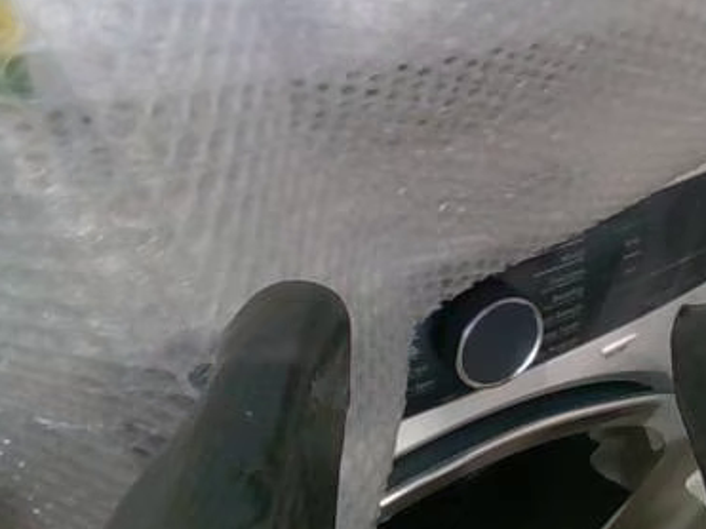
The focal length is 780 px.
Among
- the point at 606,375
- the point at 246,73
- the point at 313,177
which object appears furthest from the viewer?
the point at 606,375

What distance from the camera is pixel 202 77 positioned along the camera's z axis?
0.561 feet

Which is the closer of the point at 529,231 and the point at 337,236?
the point at 337,236

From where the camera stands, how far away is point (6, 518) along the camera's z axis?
24.5cm

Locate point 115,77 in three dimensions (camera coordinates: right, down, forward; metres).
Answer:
(-0.046, -0.037, 0.157)

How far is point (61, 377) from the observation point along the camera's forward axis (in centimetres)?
19.6

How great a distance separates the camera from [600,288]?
1.360 ft

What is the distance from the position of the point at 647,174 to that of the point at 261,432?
0.312 meters

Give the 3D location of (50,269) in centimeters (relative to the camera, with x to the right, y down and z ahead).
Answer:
(-6.3, 0.1, 17.1)

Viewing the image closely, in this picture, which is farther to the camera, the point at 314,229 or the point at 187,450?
the point at 314,229

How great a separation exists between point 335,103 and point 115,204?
7.0 cm

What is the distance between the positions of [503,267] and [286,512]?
29.8cm

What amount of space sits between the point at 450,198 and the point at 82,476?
151 millimetres

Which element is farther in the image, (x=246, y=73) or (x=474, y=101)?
(x=474, y=101)

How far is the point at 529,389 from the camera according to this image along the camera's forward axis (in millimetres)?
437

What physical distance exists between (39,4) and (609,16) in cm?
16.6

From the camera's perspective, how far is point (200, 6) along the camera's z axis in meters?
0.162

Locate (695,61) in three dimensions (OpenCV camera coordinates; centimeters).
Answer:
(12.5, -7.4, 26.6)

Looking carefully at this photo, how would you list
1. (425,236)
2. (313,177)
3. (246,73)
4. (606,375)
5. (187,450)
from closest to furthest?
(187,450) < (246,73) < (313,177) < (425,236) < (606,375)

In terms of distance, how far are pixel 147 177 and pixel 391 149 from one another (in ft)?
0.305

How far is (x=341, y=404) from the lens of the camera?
3.74 inches

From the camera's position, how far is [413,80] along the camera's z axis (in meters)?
0.222

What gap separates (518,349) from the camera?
15.14 inches
